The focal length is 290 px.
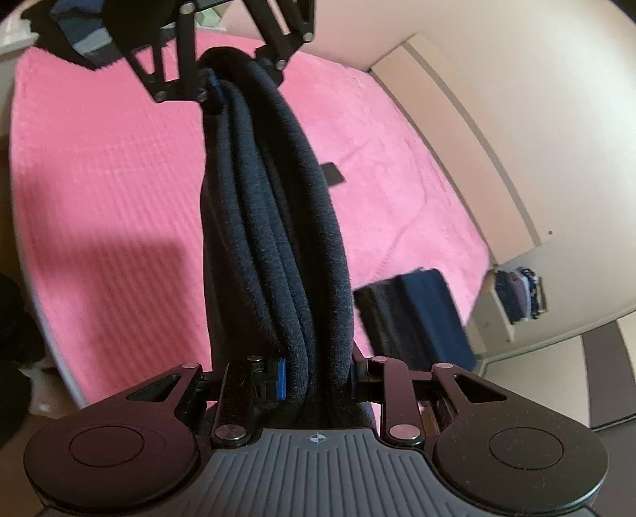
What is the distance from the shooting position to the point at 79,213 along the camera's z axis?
15.60 inches

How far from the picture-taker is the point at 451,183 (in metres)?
1.58

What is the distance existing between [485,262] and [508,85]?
107.4cm

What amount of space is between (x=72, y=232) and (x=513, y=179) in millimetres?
1857

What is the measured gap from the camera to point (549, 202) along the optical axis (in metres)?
1.22

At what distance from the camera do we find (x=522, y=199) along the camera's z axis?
1.32 metres

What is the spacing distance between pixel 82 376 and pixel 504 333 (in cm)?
200.1

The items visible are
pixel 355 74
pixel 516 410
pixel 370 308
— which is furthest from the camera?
pixel 355 74

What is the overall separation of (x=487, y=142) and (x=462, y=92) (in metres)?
0.32

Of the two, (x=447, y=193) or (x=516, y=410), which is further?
(x=447, y=193)

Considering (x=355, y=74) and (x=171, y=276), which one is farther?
(x=355, y=74)

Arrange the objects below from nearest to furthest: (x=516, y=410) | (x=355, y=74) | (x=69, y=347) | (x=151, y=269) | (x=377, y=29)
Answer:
(x=516, y=410), (x=69, y=347), (x=151, y=269), (x=377, y=29), (x=355, y=74)

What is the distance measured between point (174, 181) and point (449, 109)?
1.54 m

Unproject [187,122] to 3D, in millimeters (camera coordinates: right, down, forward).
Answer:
(-315, -373, 619)

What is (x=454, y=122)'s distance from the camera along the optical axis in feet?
4.55

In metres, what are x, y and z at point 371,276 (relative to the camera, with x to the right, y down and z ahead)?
(0.166, 0.014, 0.813)

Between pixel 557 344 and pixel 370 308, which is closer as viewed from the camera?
pixel 370 308

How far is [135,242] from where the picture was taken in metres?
0.46

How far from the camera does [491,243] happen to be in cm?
154.3

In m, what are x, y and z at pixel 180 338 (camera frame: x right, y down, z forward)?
(-0.222, 0.112, 0.449)

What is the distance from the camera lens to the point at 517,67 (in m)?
0.99

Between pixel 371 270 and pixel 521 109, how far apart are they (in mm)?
1330

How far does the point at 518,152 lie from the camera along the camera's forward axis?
122.5 centimetres
